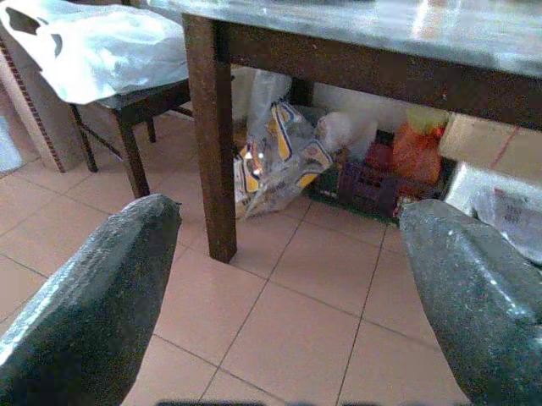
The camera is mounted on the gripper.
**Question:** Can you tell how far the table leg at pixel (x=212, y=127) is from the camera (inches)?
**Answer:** about 27.7 inches

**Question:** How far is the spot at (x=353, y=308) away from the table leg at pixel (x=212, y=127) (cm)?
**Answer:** about 59.6 centimetres

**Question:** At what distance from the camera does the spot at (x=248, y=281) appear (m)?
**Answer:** about 0.968 metres

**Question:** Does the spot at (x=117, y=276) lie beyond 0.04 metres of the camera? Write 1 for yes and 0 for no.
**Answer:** 1

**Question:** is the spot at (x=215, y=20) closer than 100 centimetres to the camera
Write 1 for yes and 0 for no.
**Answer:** 1

